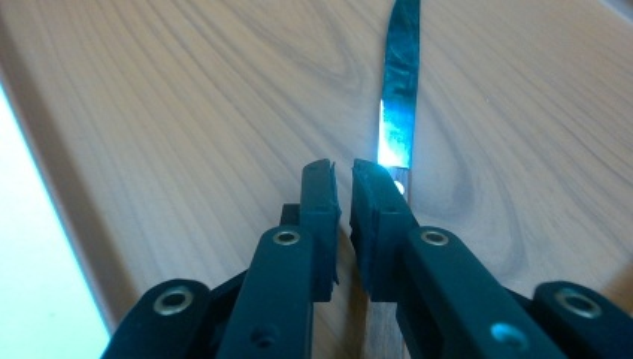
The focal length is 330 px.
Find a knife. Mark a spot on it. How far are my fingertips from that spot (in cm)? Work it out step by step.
Where the fingertips would meet: pixel (341, 198), depth ≈ 11.2 cm
Knife: pixel (396, 121), depth ≈ 13.3 cm
Ahead = object depth − fingertip depth = 13.3 − 11.2 = 2.1 cm
Right of the fingertips ≈ 2.4 cm
Down from the fingertips ≈ -3.0 cm
Straight-line distance = √(ahead² + right² + down²) = √(2.1² + 2.4² + (-3.0)²) = 4.4 cm
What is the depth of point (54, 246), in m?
0.114
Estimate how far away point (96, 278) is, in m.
0.107
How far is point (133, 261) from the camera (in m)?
0.111
